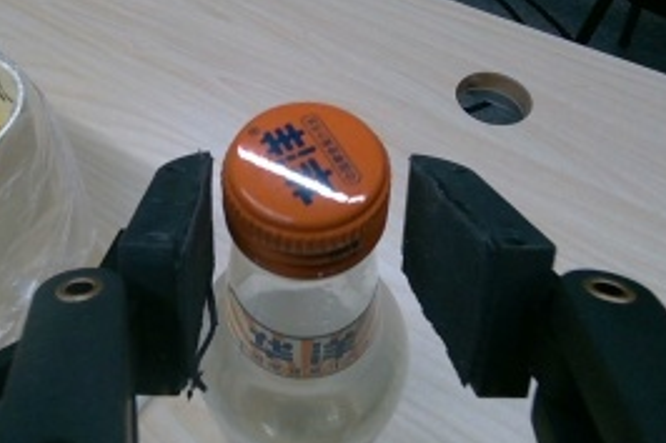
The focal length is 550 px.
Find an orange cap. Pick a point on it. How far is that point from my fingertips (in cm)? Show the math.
Where the fingertips would meet: at (304, 191), depth: about 11.2 cm
Orange cap: at (304, 166), depth: about 9.3 cm
Forward = object depth - fingertip depth = 9.3 - 11.2 = -1.9 cm
Right of the fingertips: about -0.2 cm
Down from the fingertips: about -0.5 cm
Straight-line distance = sqrt(forward^2 + right^2 + down^2) = sqrt((-1.9)^2 + (-0.2)^2 + (-0.5)^2) = 2.0 cm
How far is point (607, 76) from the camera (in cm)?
37.6
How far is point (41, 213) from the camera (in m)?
0.206
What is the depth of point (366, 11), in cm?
42.9
